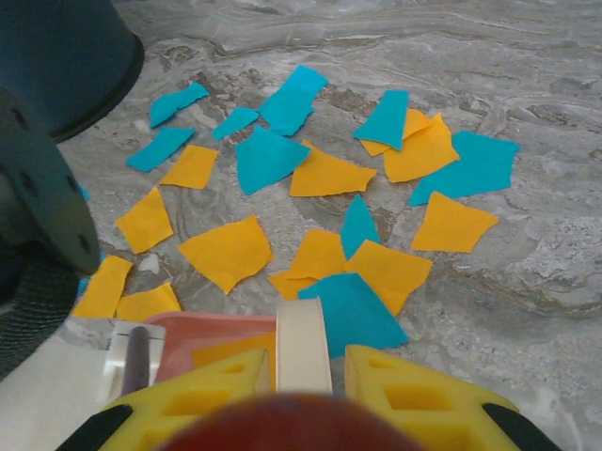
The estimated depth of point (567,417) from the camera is 208 millimeters.
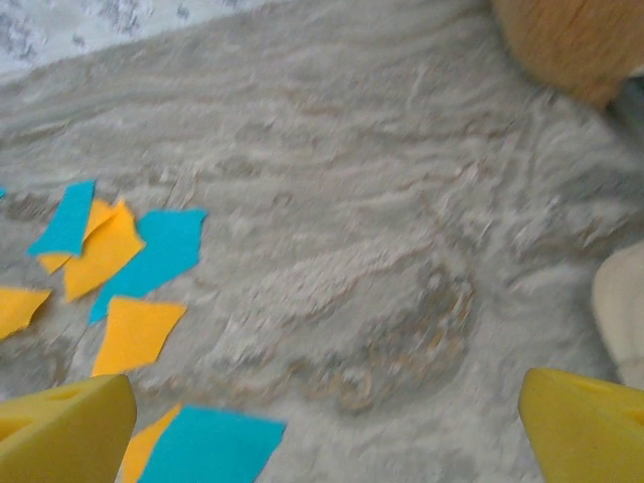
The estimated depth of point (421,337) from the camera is 219 millimeters.
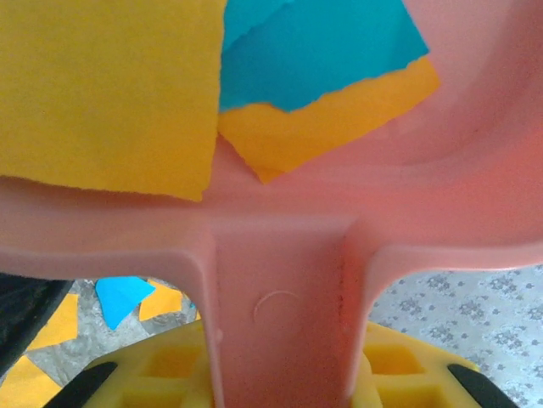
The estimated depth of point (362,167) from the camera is 75 millimeters.
